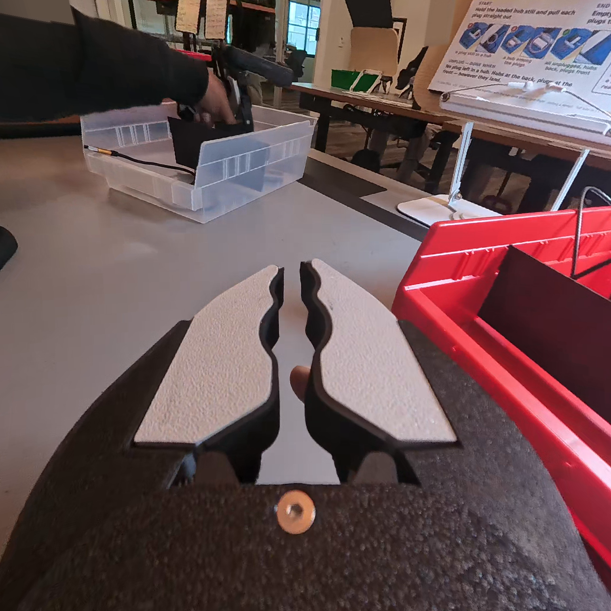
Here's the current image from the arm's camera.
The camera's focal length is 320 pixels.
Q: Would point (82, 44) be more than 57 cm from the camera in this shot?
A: No.
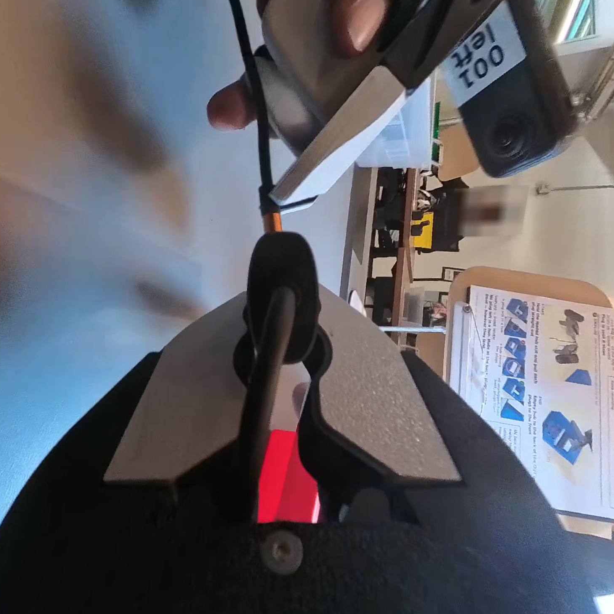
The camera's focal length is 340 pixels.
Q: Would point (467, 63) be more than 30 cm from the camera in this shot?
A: No.
